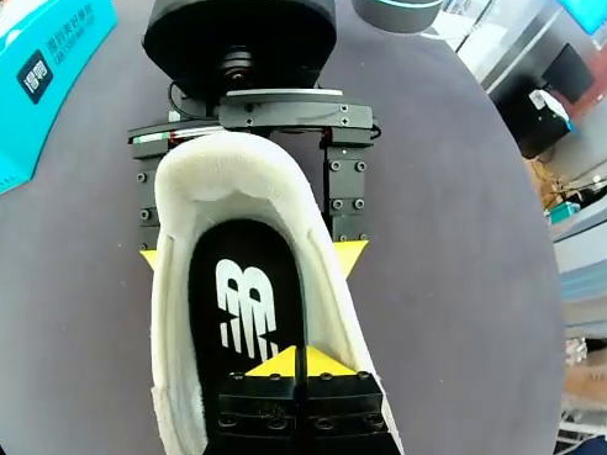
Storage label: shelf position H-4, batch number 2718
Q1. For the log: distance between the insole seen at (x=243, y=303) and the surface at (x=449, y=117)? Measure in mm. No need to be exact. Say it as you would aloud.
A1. three hundred fourteen millimetres

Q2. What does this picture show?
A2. A white shoe with a black insole sits on a grey table between black robot grippers with yellow tips, with a bright blue box off to the left.

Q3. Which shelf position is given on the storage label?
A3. H-4

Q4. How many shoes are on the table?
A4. One

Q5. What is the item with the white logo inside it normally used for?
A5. Wearing on a foot

